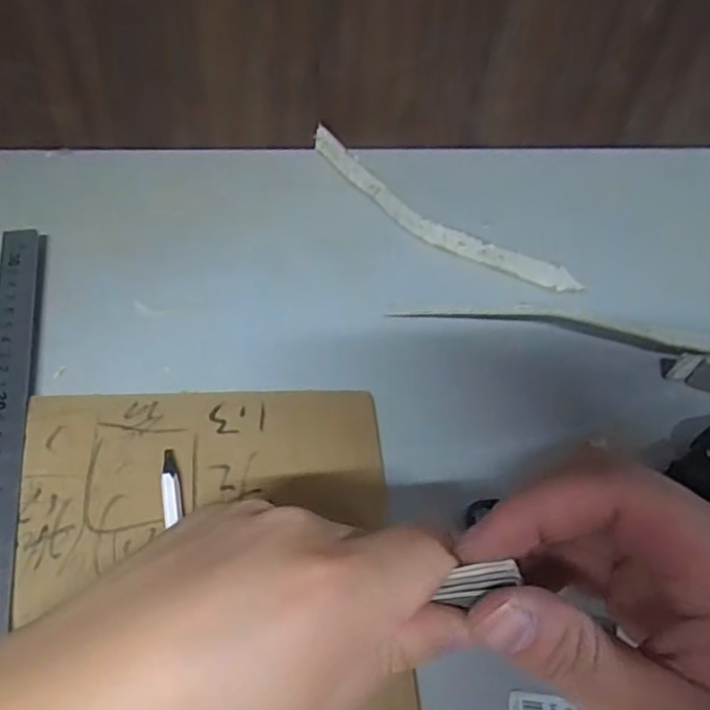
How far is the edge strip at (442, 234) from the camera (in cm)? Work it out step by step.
Endpoints: (314, 135), (578, 291)
Real size ≈ 19.2 cm
Size in the image = √((578 − 314)² + (291 − 135)²) = 307 px
Focal length ≈ 630 px
Distance = focal length × real size / size in the image = 630 × 19.2 / 307 = 39.4 cm
